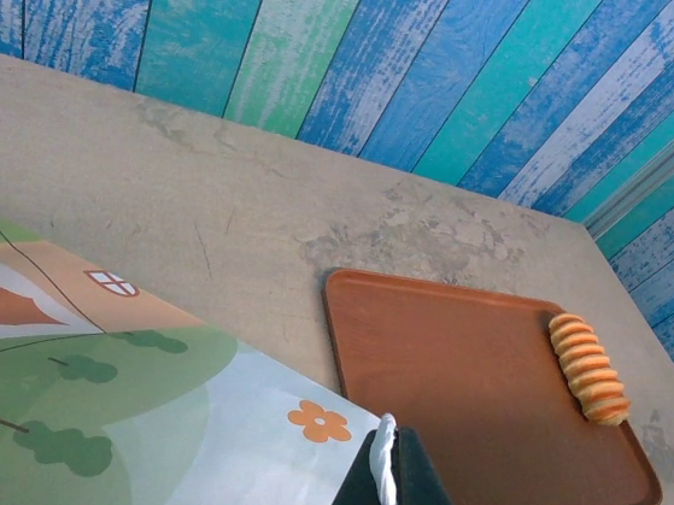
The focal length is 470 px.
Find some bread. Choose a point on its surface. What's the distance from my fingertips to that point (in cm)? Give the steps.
Where the fingertips would meet: at (390, 453), depth ≈ 9.5 cm
Bread: at (596, 386), depth ≈ 53.3 cm
Forward = object depth - fingertip depth = 53.3 - 9.5 = 43.8 cm
Right of the fingertips ≈ 23.6 cm
Down from the fingertips ≈ 7.6 cm
Straight-line distance = sqrt(forward^2 + right^2 + down^2) = sqrt(43.8^2 + 23.6^2 + 7.6^2) = 50.3 cm
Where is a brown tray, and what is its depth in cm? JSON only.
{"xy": [456, 360], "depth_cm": 48.5}
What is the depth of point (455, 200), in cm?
70.4
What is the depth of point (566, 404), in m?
0.536
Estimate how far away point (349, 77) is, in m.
0.565
